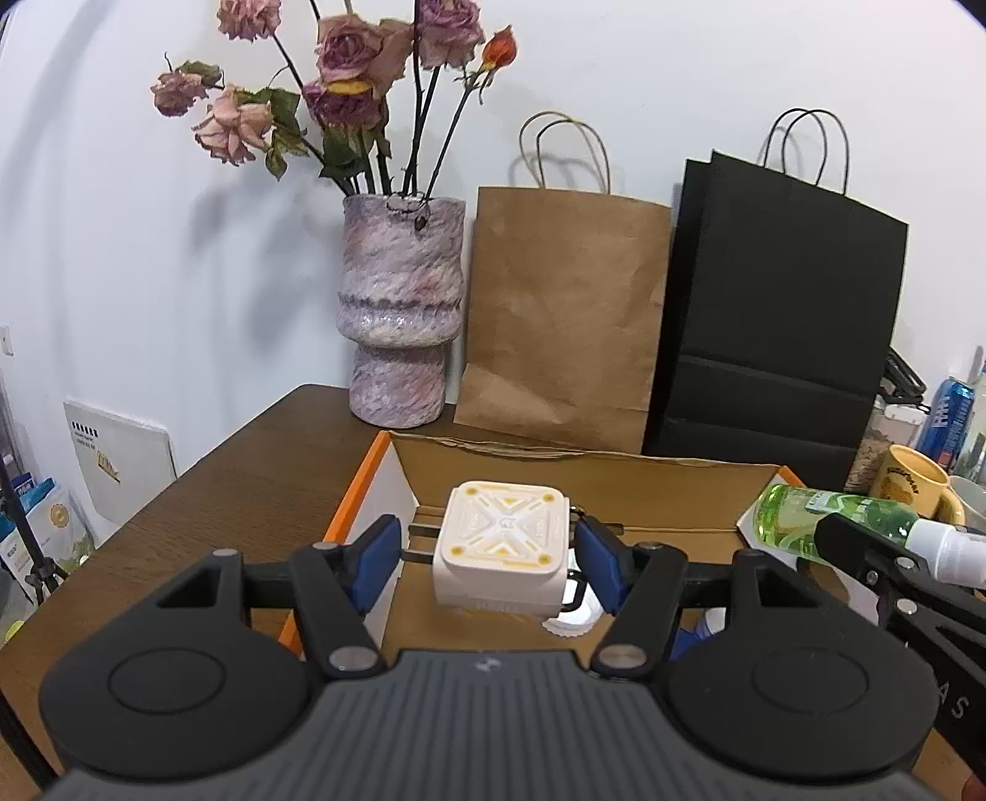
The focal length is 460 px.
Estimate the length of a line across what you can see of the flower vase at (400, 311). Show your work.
Real size ≈ 12.7 cm
Edges: (339, 308), (462, 315)
Size in the image = √((462 − 339)² + (315 − 308)²) = 123 px
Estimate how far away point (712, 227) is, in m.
0.366
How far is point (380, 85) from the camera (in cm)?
29.0
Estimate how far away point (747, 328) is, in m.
0.390
